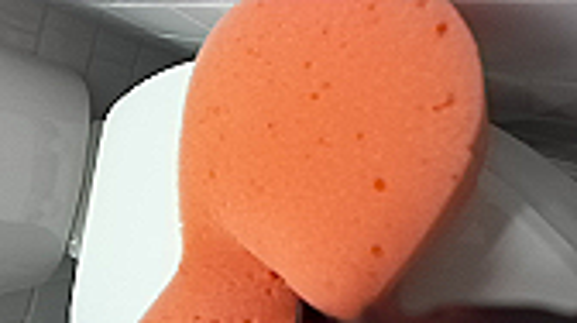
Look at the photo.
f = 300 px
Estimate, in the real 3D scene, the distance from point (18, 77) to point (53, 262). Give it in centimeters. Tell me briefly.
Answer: The Euclidean distance from point (18, 77) to point (53, 262) measures 27.5 cm.
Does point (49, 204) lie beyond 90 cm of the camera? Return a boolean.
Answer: false
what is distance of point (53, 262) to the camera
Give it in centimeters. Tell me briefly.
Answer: From where the picture was taken, point (53, 262) is about 45.6 cm away.
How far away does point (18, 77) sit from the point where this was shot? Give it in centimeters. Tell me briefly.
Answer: From where the picture was taken, point (18, 77) is about 41.2 cm away.
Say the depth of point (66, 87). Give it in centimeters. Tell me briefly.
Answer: Relative to the camera, point (66, 87) sits at a depth of 44.5 cm.
